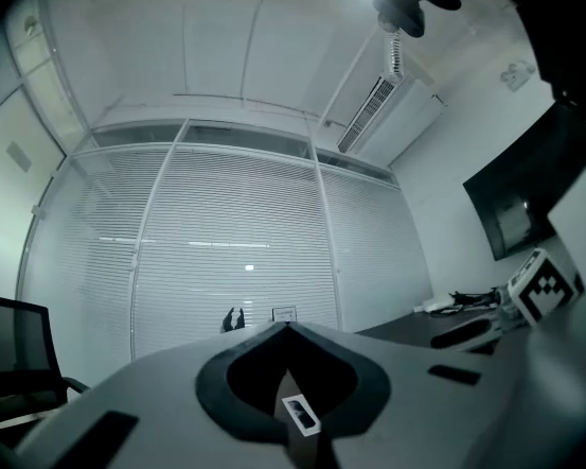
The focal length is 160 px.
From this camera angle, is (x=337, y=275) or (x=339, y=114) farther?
(x=339, y=114)

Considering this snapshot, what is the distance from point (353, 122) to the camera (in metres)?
1.522

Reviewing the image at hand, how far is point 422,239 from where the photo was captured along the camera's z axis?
161.8cm

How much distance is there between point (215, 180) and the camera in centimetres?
108.8

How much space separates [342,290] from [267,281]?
543 millimetres

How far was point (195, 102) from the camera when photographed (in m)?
1.373

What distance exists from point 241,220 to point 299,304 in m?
0.666

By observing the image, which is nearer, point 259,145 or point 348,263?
point 348,263

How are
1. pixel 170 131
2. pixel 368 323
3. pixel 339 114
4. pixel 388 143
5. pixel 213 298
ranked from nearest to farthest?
pixel 213 298, pixel 368 323, pixel 170 131, pixel 388 143, pixel 339 114

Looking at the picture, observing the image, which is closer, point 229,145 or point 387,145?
point 229,145

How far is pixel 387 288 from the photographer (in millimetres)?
1219

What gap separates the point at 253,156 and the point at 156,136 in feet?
3.481

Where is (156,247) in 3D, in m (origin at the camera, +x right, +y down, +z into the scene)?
(-0.817, 0.073, 0.773)

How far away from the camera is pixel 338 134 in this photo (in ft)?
6.294

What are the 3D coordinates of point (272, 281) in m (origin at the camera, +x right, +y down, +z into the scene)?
(-0.123, 0.290, 0.950)

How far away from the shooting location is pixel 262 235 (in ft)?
3.440

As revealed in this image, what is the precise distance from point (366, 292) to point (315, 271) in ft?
1.499

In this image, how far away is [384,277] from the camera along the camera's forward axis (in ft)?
4.099

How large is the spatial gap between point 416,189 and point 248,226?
6.635 feet

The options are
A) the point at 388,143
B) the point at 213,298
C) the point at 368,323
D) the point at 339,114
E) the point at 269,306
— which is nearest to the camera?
the point at 213,298

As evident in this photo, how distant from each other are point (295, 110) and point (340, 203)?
58.87 inches

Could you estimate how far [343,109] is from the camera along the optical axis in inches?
75.17

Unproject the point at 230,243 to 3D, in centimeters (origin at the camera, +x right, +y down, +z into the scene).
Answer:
(-38.9, 5.5, 95.0)
